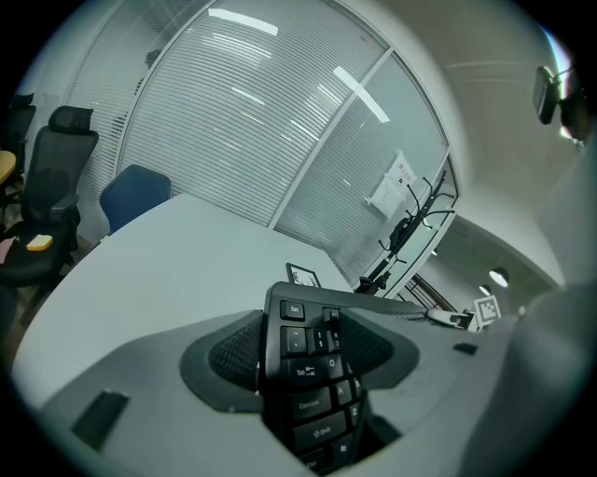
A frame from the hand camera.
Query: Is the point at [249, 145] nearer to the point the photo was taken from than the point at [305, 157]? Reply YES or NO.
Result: YES
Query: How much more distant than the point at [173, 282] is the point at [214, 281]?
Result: About 0.076 meters
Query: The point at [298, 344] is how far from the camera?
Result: About 0.090 meters
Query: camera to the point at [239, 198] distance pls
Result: About 0.739 meters
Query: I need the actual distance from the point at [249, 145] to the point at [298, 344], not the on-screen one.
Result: About 0.813 meters
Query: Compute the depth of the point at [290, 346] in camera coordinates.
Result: About 0.086 meters
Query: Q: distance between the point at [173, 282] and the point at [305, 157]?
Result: About 0.797 meters
